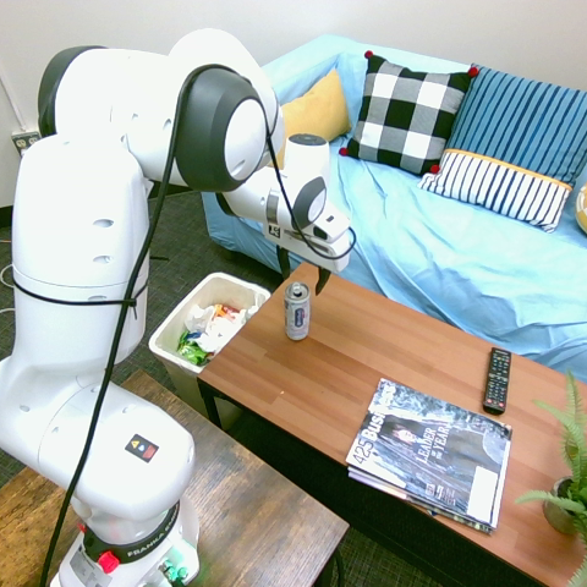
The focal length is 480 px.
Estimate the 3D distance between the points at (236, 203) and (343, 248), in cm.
23.1
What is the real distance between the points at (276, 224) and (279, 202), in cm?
4.4
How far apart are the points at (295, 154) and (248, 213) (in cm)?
12.5
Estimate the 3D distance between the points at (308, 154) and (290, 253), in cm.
28.4
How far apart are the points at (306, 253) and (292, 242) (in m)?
0.037
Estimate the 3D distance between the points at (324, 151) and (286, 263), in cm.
29.9
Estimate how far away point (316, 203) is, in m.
0.813
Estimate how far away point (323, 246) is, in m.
0.943
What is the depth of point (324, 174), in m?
0.854
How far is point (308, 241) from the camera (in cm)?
96.2
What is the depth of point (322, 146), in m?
0.823
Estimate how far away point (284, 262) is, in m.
1.058
